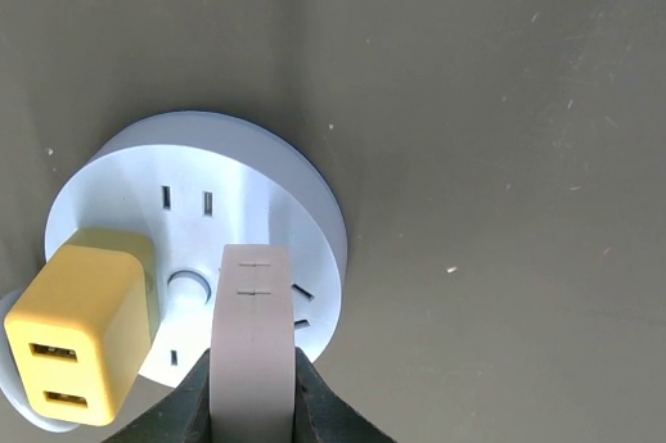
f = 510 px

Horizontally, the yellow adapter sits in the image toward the left.
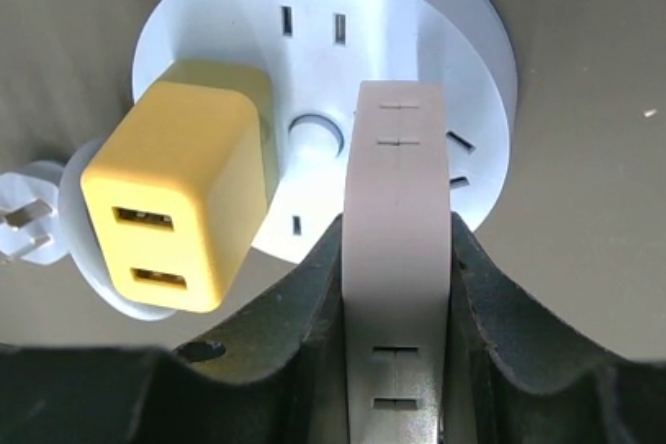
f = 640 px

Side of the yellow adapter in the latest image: left.
